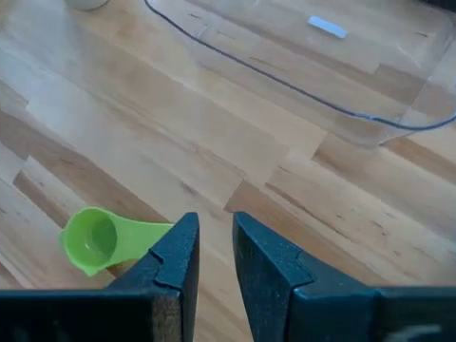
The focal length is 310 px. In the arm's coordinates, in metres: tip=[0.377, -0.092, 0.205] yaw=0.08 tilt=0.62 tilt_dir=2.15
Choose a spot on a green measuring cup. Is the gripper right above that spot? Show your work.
Green measuring cup: at (105, 238)
Spot straight below the gripper: (269, 225)
Error right in the image: about -0.181 m
Error up in the image: about -0.016 m
Image right, in the arm's axes = (cos(yaw), sin(yaw)) = (cos(0.08), sin(0.08)) = (0.997, 0.080)
Image up, in the arm's axes = (-sin(yaw), cos(yaw)) = (-0.080, 0.997)
Move = error right * image right + error up * image up = -0.181 * (0.997, 0.080) + (-0.016) * (-0.080, 0.997) = (-0.179, -0.030) m
New position = tip + move = (0.377, -0.092) + (-0.179, -0.030) = (0.198, -0.122) m
Distance to move = sqrt((-0.179)^2 + (-0.030)^2) = 0.181 m
Lined up (within 0.02 m)? 0.181 >= 0.02, so no
